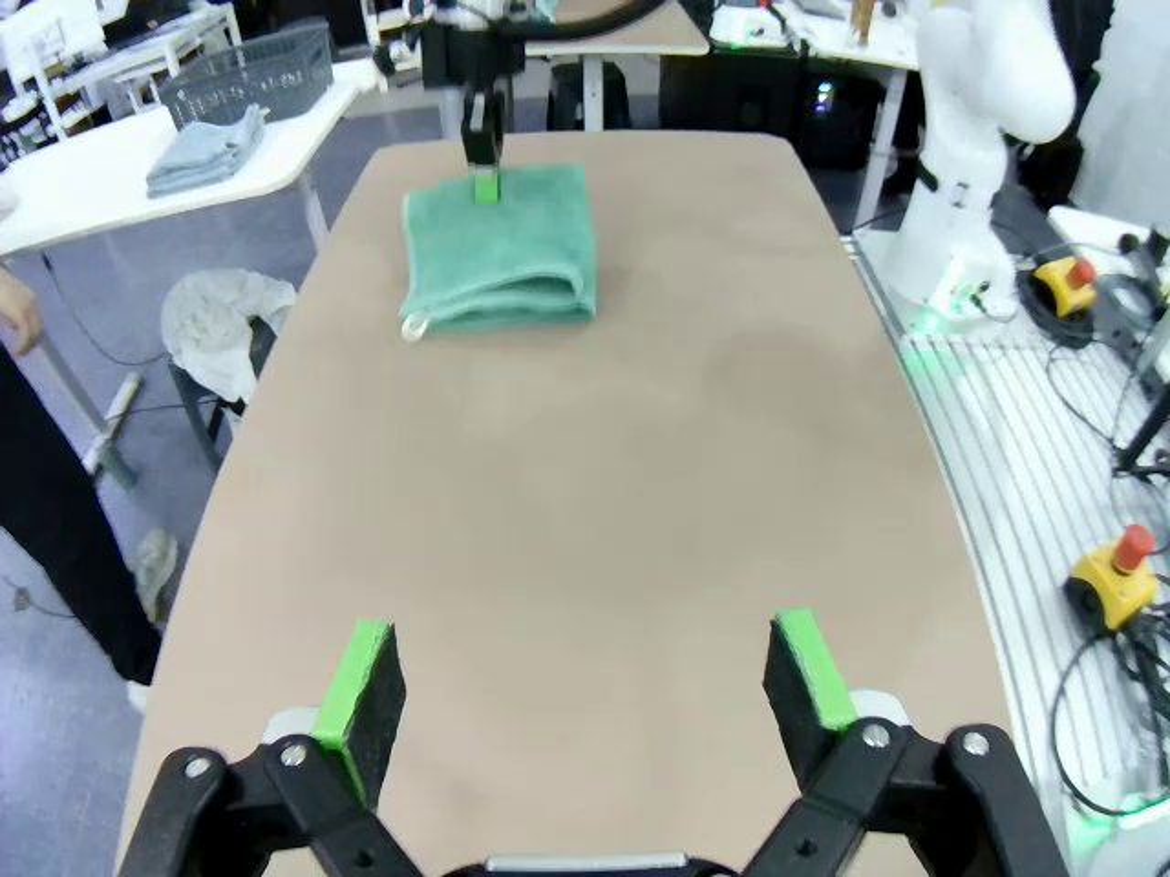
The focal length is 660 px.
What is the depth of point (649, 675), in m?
0.397
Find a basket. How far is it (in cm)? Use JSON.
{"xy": [282, 72], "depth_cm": 94.1}
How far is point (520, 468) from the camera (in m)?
0.501
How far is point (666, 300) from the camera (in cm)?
62.4
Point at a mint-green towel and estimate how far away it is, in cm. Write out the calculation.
Pixel: (509, 264)
Opposite edges: (410, 258), (594, 239)
Size in the image = √((594 − 410)² + (258 − 239)²) = 185 px
True size ≈ 17.6 cm
Distance from the camera = focal length × true size / size in the image = 660 × 17.6 / 185 = 62.8 cm
